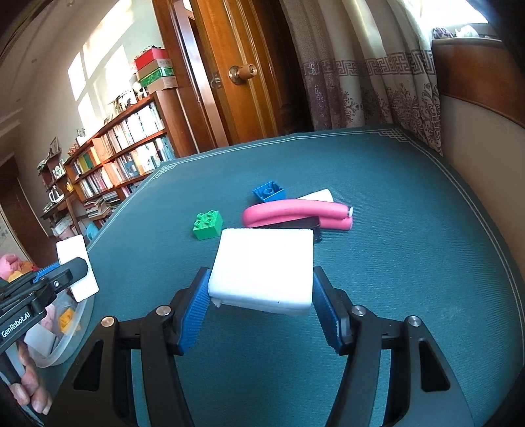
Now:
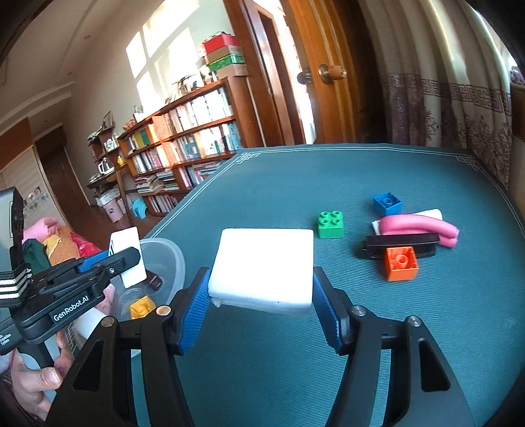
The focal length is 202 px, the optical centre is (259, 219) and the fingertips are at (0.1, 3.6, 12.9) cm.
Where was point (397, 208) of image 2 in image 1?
[276, 197]
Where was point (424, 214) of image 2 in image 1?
[304, 197]
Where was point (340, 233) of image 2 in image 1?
[214, 232]
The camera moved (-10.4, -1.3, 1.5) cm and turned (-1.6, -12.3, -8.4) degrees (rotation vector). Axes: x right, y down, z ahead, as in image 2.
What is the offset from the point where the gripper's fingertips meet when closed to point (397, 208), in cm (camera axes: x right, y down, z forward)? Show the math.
In image 1: (276, 197)
Lens distortion: too large to triangulate
Depth ≈ 22.7 cm
Right of the camera ≈ 18.8 cm
Down from the camera ≈ -1.4 cm
Offset = (right, down, depth) − fingertips = (18.8, -1.4, 22.7) − (0.1, 3.6, 12.9) = (18.7, -5.0, 9.8) cm
Between the fingers? no
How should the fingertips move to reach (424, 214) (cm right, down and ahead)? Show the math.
In image 1: (304, 197)
Lens distortion: too large to triangulate
Depth ≈ 19.3 cm
Right of the camera ≈ 21.1 cm
Down from the camera ≈ -0.6 cm
Offset = (right, down, depth) − fingertips = (21.1, -0.6, 19.3) − (0.1, 3.6, 12.9) = (21.0, -4.2, 6.4) cm
Between the fingers? no
